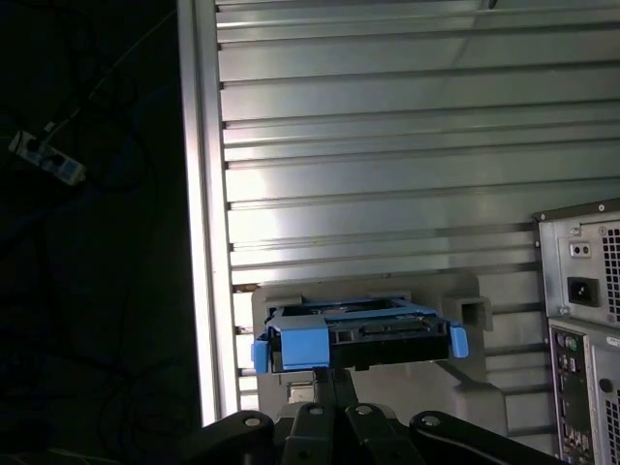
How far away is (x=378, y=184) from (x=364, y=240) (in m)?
0.057

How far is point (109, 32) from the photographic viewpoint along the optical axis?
1.216 metres

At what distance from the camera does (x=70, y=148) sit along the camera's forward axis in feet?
3.893

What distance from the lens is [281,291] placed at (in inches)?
14.19

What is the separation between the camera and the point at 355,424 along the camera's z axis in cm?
10.3

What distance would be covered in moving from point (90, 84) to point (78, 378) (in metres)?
0.916

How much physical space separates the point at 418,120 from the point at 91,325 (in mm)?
1170

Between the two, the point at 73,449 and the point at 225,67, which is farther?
the point at 73,449

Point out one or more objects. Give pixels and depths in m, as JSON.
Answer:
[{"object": "disk", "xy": [383, 342], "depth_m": 0.214}]

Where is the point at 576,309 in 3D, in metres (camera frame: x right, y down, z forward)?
(0.241, 0.065, 0.342)

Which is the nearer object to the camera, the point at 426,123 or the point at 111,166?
the point at 426,123

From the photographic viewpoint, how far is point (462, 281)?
1.207 ft

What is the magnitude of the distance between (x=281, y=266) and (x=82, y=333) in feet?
3.509

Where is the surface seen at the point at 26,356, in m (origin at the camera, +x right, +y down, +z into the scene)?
(-0.862, 0.363, 1.151)

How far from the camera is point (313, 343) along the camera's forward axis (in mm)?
209

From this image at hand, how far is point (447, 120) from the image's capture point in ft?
1.246

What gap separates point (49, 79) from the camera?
1194 millimetres

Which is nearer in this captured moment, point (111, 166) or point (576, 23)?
point (576, 23)
